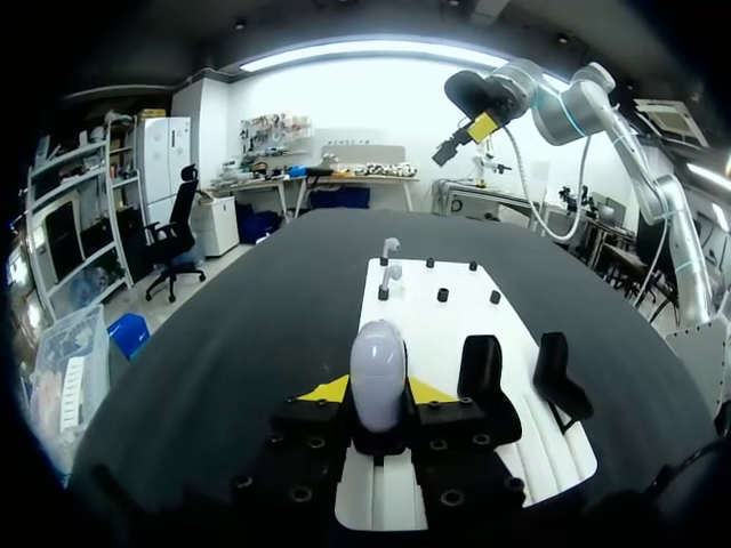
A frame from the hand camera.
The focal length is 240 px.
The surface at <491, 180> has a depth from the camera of 2.5 m.
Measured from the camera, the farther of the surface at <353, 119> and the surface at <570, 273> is the surface at <353, 119>.
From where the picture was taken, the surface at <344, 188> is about 2.6 m away.
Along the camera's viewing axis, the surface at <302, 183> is 2.5 m out.
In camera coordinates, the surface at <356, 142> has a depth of 2.6 m.
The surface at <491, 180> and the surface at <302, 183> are 2.3 m apart.
